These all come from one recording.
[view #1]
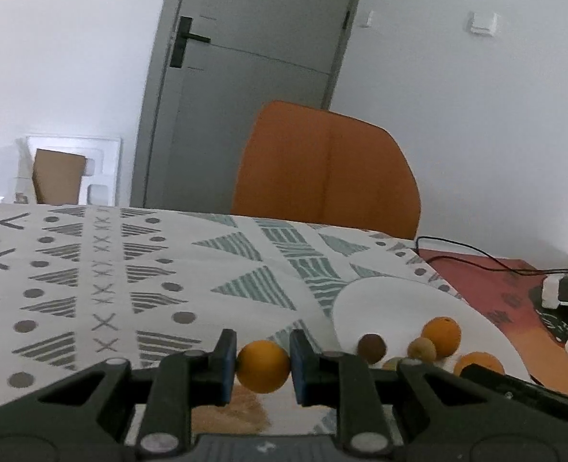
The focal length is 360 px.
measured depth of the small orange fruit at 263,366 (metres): 0.12
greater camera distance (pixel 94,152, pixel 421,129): pixel 94,152
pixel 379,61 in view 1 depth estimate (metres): 1.40
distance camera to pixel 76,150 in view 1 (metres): 1.38
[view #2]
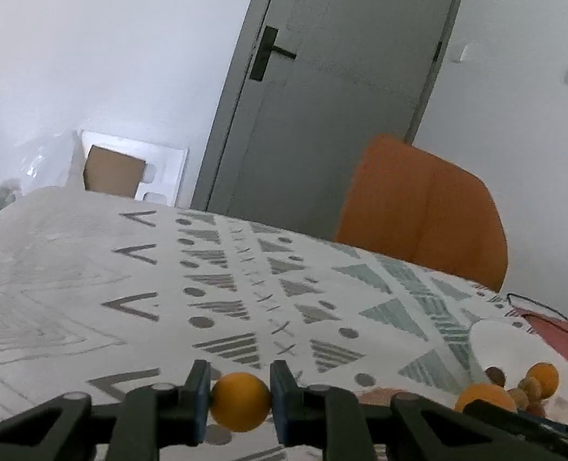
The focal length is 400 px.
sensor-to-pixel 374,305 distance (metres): 0.42
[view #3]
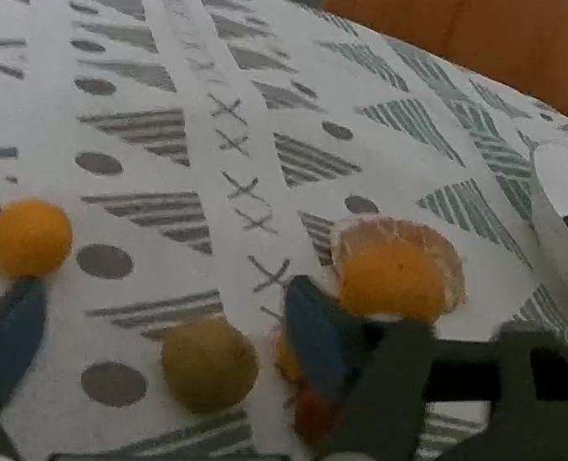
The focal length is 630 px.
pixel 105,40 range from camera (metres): 0.31
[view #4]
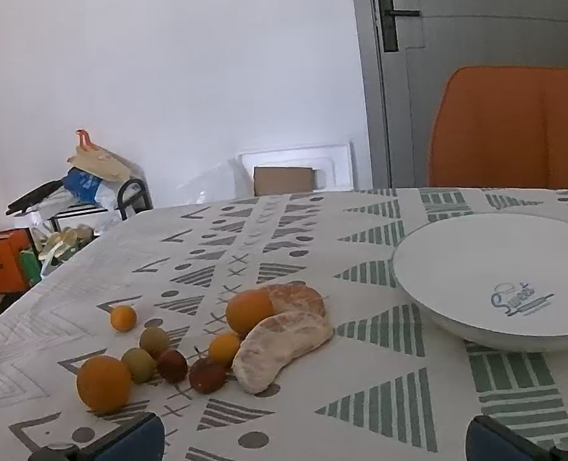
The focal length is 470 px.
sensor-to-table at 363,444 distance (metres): 0.25
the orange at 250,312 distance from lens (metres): 0.37
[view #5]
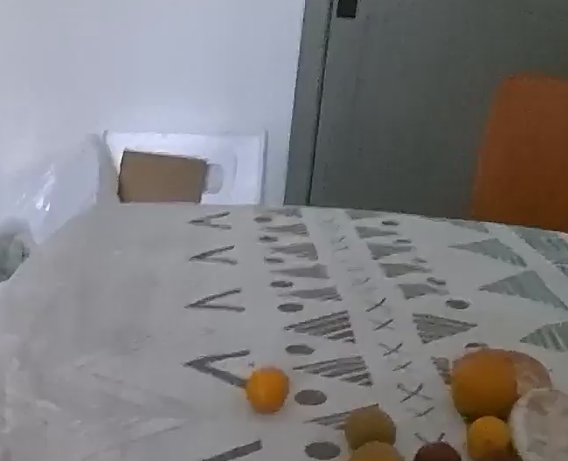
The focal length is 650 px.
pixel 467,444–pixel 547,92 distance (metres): 0.75
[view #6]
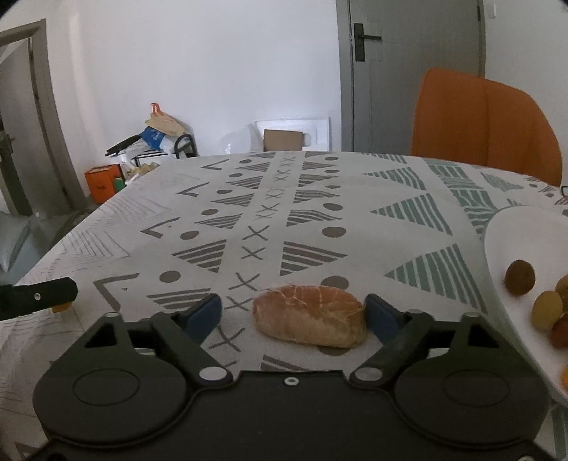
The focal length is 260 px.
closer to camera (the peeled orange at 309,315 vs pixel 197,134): peeled orange at 309,315
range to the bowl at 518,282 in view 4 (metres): 0.38
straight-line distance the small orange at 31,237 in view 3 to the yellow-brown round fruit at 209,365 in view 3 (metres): 0.06
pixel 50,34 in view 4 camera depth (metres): 1.94
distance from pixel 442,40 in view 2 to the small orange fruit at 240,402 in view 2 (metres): 1.97
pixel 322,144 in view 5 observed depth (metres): 1.89
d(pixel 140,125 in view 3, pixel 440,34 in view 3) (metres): 0.68
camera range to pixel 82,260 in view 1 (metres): 0.31
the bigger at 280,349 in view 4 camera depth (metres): 0.34
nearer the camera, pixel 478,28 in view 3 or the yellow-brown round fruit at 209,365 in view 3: yellow-brown round fruit at 209,365 in view 3
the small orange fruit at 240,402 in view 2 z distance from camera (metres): 0.12
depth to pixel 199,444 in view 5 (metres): 0.32
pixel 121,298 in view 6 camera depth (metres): 0.18
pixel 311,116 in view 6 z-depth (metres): 1.49
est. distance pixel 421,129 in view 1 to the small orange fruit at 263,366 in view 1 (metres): 1.24
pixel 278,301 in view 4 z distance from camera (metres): 0.40
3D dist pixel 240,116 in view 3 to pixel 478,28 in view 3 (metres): 0.67
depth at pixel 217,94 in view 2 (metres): 1.58
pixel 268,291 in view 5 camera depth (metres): 0.49
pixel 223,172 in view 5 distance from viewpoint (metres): 1.88
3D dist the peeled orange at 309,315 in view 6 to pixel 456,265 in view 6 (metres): 0.13
